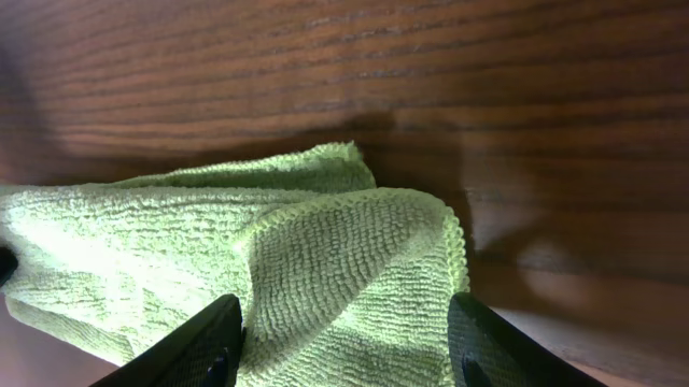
Prompt: For this image, determine the depth of the lime-green cloth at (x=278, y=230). [metres]
Response: about 0.092 m

Prompt: Move the end effector until it points at the lime-green cloth — how far in each direction, sideways and vertical in metres?
Response: left 0.017 m and up 0.023 m

